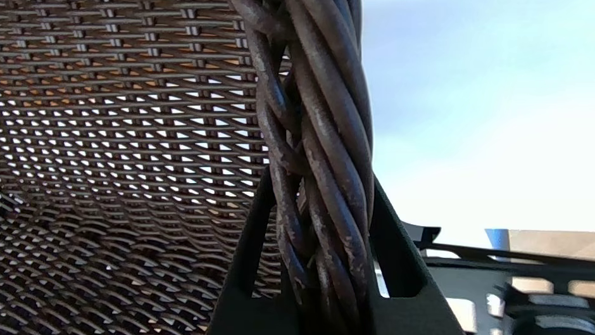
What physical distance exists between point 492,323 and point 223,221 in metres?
0.304

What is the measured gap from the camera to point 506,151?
0.371 m

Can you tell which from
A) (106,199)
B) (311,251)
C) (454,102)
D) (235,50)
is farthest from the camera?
(454,102)

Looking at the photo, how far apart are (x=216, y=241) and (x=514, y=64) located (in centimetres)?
27.2

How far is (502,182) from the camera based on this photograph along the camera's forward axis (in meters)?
0.383

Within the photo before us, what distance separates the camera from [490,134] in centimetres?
36.9

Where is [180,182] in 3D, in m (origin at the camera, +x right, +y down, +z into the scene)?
(-0.075, 0.009, 0.256)

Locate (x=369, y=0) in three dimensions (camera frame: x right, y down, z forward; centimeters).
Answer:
(6.0, -14.0, 35.3)

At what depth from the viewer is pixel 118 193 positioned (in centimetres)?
27.1

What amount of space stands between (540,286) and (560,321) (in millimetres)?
32

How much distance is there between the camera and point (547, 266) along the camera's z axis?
37.1 cm

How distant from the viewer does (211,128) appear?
24.0 cm

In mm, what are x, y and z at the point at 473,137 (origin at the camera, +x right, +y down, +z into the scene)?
(156, -27, 375)

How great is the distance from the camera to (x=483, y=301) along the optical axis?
0.401 metres

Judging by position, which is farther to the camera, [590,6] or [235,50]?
[590,6]

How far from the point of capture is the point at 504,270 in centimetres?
38.4

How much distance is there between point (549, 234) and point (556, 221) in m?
0.015

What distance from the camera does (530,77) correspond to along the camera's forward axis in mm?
340

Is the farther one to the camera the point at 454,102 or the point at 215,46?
the point at 454,102

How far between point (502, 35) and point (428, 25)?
0.186 ft

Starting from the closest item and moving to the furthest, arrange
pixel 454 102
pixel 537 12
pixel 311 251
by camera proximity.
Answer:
pixel 311 251, pixel 537 12, pixel 454 102

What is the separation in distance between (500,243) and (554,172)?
8.6cm
